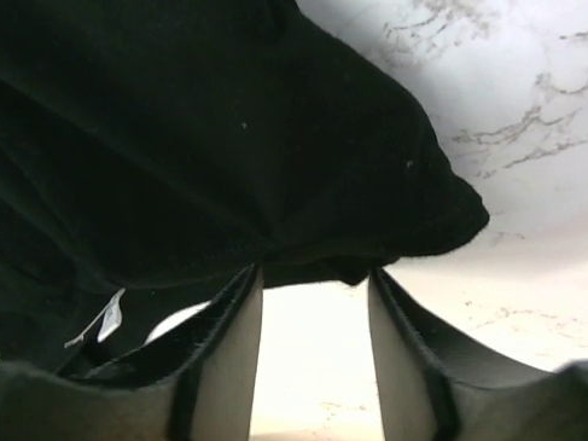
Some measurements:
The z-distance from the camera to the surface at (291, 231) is thirteen centimetres.
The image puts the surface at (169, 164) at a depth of twelve centimetres.
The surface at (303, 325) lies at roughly nineteen centimetres from the camera.
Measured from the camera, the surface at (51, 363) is twenty centimetres away.
